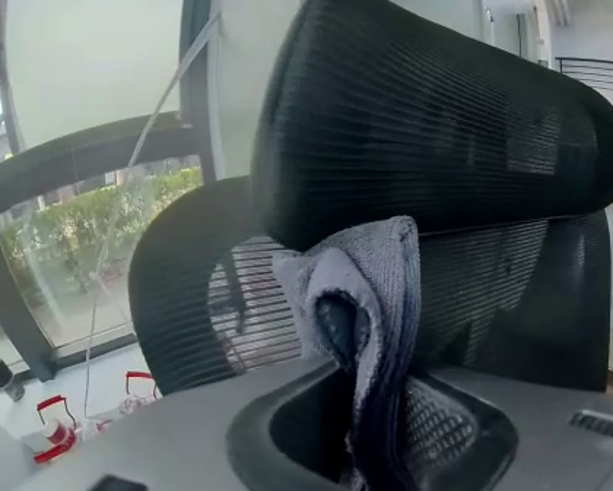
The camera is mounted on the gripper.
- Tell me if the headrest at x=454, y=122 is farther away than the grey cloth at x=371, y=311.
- yes
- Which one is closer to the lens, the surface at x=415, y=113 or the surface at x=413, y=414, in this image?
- the surface at x=413, y=414
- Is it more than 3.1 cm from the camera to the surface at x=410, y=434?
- yes
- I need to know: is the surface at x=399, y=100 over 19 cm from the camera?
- no
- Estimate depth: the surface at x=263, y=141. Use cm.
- 9.3 cm
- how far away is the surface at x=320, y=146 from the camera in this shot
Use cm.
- 9.3 cm
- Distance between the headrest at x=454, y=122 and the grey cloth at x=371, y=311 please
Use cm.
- 12.0 cm
